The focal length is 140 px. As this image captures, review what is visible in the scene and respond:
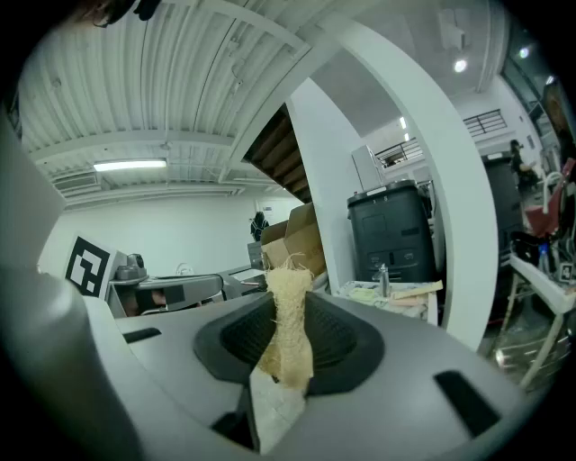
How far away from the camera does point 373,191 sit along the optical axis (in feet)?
2.566

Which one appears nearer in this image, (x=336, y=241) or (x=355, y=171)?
(x=336, y=241)

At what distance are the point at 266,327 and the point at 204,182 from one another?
3655 mm

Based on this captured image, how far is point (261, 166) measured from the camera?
2.541 meters

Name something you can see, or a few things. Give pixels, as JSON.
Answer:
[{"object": "scrubber", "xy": [286, 338]}]

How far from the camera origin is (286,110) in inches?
57.08

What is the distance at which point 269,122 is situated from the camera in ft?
5.705

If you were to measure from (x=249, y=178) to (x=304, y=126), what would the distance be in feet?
7.198

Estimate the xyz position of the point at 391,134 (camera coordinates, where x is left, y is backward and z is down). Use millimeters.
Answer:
(-3662, -3627, -3371)

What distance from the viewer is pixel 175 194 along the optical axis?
2.526m

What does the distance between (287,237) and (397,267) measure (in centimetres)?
84.1

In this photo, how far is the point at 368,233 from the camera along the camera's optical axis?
88.7cm

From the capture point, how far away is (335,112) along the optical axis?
6.602 ft

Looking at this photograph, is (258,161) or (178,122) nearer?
(178,122)

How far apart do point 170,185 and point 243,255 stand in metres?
2.325

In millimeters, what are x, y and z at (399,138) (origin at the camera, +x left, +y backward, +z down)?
(-3948, -3548, -3237)

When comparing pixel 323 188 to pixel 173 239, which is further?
pixel 173 239

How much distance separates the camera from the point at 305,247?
3.934 feet
